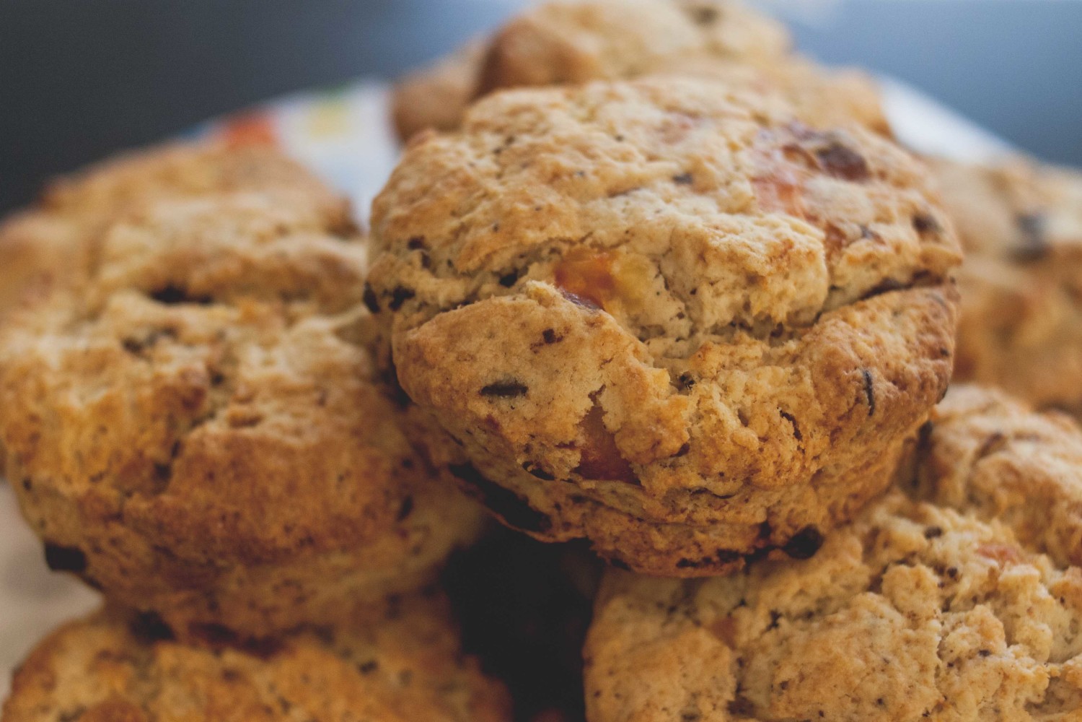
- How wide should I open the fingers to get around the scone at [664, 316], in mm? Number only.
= 68
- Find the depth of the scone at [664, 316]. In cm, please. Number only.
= 15.5
